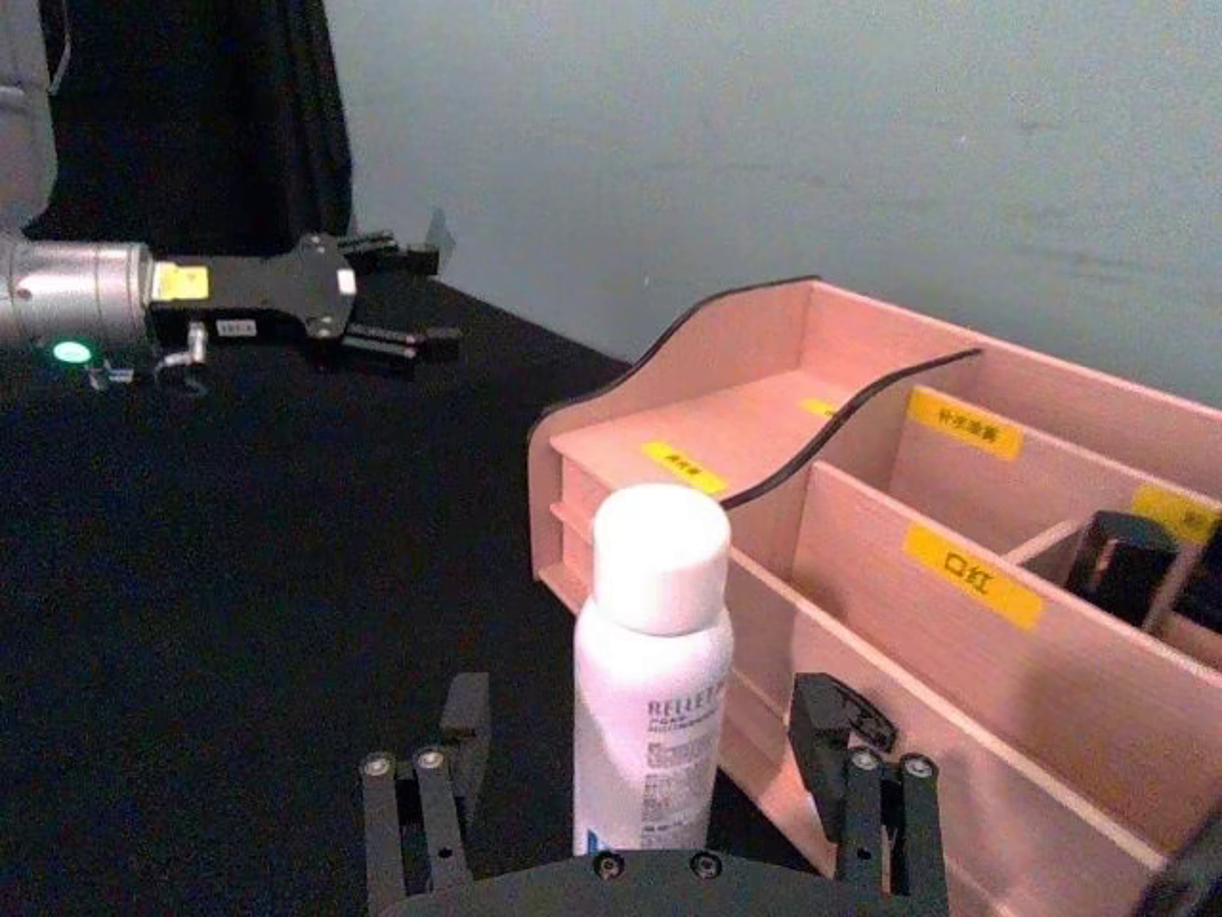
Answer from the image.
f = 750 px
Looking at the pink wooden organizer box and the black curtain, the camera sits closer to the pink wooden organizer box.
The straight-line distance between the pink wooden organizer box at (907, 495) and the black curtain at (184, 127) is 90 cm.
